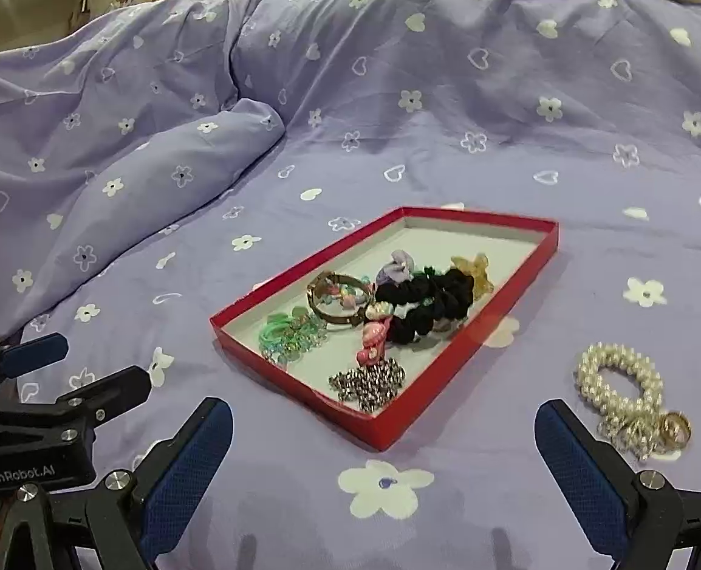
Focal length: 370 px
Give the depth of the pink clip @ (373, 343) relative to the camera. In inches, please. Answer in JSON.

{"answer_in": 10.1}

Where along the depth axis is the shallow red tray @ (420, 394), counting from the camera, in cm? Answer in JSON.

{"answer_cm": 20.4}

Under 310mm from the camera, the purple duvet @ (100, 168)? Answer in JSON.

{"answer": false}

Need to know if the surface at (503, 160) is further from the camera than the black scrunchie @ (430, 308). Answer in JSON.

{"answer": true}

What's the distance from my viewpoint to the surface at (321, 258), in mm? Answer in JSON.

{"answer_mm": 409}

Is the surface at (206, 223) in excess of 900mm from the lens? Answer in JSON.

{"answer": false}

